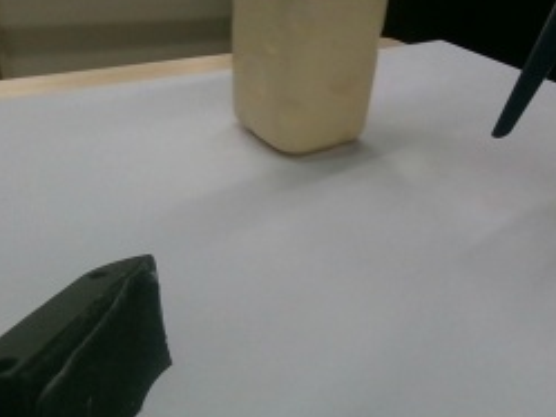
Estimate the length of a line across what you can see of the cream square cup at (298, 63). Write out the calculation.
Real size ≈ 9.7 cm
Endpoints: (233, 63), (376, 63)
Apparent size = 376 - 233 = 143 px
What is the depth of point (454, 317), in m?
0.234
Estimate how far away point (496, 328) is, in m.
0.231
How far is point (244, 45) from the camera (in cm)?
31.7
